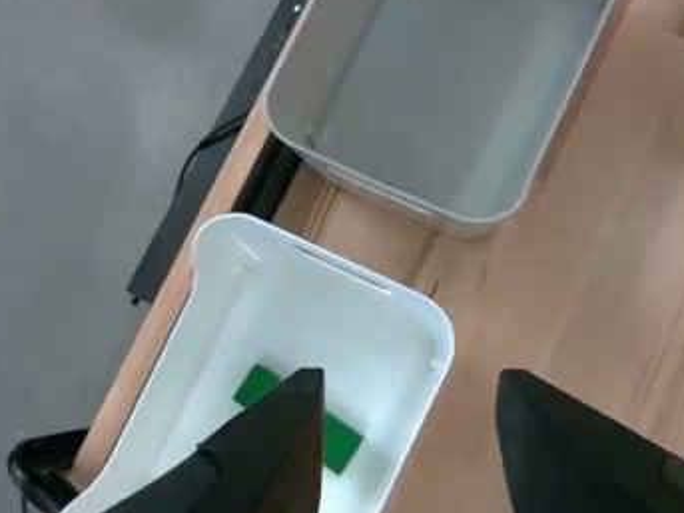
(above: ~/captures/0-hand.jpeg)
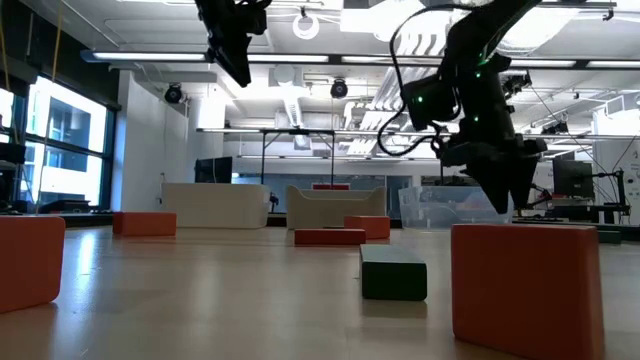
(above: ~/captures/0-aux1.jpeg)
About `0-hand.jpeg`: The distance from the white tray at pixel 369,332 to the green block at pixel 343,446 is 65 millimetres.
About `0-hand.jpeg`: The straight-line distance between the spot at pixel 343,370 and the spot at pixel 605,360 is 145 millimetres.
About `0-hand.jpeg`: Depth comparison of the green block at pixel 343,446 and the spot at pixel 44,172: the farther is the spot at pixel 44,172.
